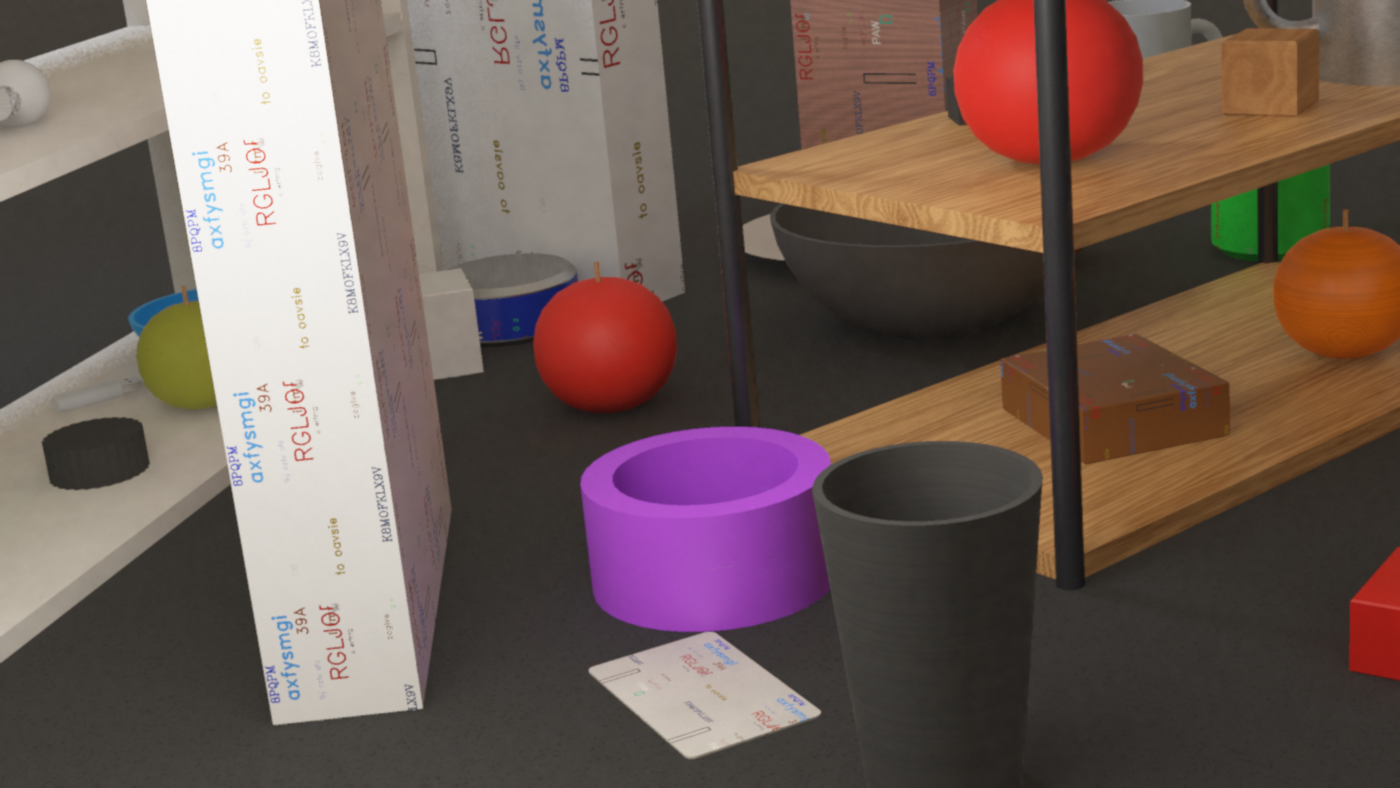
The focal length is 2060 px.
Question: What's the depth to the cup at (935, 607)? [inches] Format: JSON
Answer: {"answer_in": 24.3}

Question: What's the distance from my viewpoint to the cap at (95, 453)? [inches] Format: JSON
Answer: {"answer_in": 39.0}

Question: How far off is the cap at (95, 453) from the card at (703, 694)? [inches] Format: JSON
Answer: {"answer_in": 15.2}

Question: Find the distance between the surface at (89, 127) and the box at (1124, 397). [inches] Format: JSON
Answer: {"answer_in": 18.8}

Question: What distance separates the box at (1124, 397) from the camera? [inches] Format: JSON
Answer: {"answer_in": 35.8}

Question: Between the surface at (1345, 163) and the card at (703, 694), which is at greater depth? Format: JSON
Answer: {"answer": "surface at (1345, 163)"}

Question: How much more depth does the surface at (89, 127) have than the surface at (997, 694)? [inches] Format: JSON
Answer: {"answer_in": 11.4}

